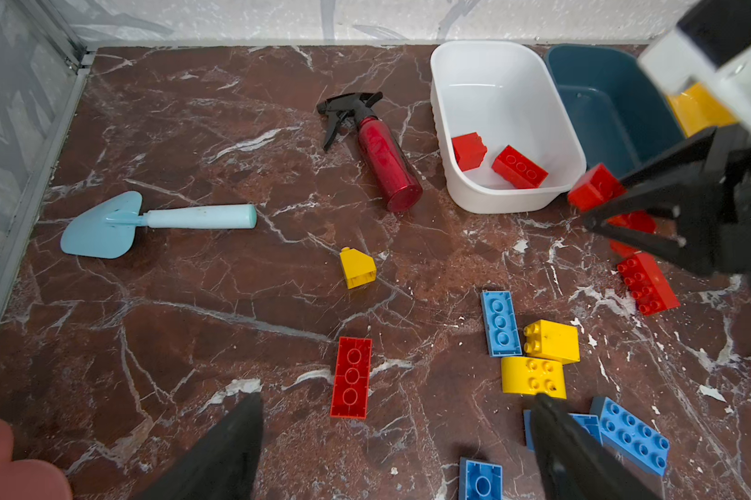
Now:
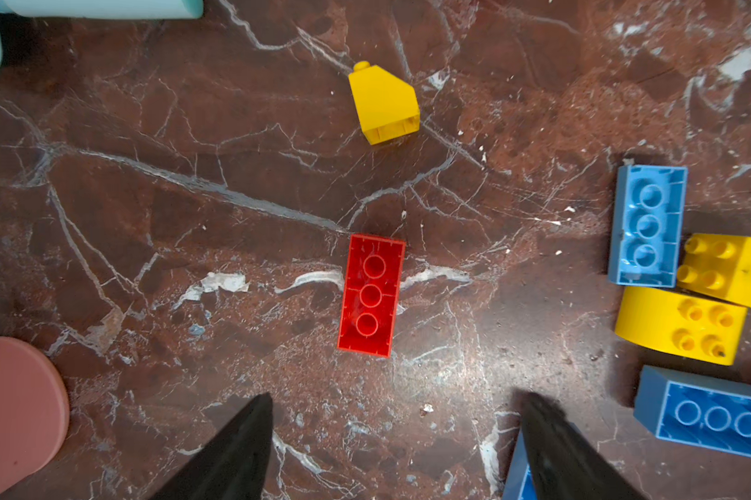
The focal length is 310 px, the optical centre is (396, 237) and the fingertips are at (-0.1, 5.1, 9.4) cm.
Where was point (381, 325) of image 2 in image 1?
[359, 396]
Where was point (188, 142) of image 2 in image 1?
[233, 293]
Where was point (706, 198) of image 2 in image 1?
[527, 307]
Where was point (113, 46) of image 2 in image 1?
[194, 241]
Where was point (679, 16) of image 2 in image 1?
[490, 227]
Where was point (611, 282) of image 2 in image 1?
[491, 357]
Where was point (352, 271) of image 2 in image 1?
[340, 360]
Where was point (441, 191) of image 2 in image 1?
[390, 313]
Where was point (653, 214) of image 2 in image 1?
[502, 315]
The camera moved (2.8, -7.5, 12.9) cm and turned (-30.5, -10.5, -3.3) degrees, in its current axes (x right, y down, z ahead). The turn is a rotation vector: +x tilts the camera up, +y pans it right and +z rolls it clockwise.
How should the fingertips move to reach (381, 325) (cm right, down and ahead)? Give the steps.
Match in image 1: (359, 396)
Lens distortion: small, but non-square pixels can throw off triangulation
Estimated depth ≈ 17.9 cm
Right of the camera ≈ -0.9 cm
Down from the camera ≈ 4.8 cm
From the fingertips = (right, down, depth) − fingertips = (-0.9, 4.8, 17.9) − (-0.1, 5.1, 9.4) = (-0.8, -0.3, 8.5) cm
Between the fingers? no
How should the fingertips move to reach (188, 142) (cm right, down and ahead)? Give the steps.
Match in image 1: (233, 293)
Lens distortion: small
Without the rotation = (233, 293) rotated by (30.5, 10.5, 3.3) degrees = (296, 116)
Parallax in x = 296 − 188 = 108 px
Pixels from centre = 296 − 396 = -100 px
Depth = (focal length × move right − pixels from centre × move ahead) / parallax = (310 × 2.8 − (-100) × 12.9) / 108 = (868 − (-1290)) / 108 = 2158 / 108 = 20.0 cm
Right of the camera ≈ -13.5 cm
Down from the camera ≈ -5.7 cm
From the fingertips = (right, down, depth) − fingertips = (-13.5, -5.7, 20.0) − (-0.1, 5.1, 9.4) = (-13.4, -10.8, 10.6) cm
Between the fingers? no
